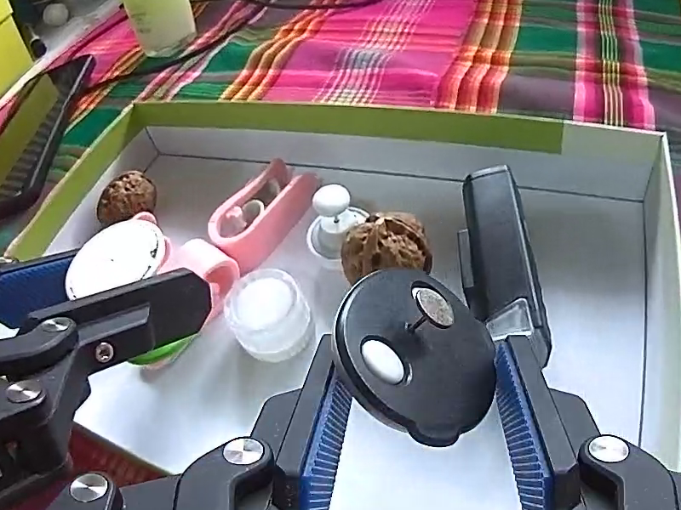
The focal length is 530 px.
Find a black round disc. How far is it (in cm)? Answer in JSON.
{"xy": [413, 355], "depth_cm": 10.8}
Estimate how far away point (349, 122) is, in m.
0.205
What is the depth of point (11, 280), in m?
0.119
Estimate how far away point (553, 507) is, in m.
0.069
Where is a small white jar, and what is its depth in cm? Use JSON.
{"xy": [270, 314], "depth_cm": 15.9}
